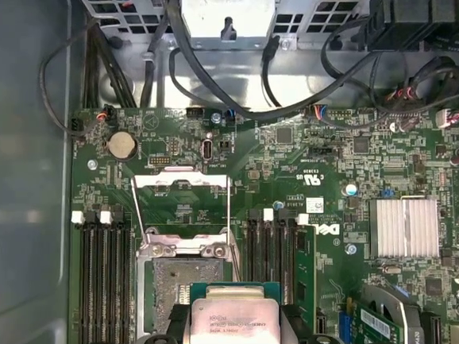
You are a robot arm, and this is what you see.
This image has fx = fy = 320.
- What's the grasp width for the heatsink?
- About 4.8 cm
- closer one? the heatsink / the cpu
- The cpu
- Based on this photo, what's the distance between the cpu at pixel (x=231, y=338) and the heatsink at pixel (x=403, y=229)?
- About 15.5 cm
